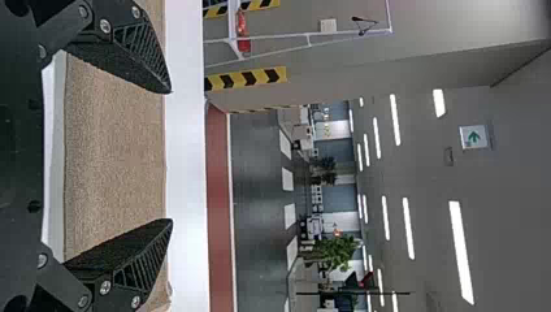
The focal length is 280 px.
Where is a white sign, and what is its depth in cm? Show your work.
Location: (473, 133)
Endpoints: (462, 138), (486, 136)
Apparent size = √((486 − 462)² + (138 − 136)²) = 24 px
Physical size ≈ 22.7 cm
Distance from the camera = focal length × physical size / apparent size = 280 × 22.7 / 24 = 264.8 cm
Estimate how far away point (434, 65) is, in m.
2.226
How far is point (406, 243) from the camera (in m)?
6.646
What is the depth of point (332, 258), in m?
8.570
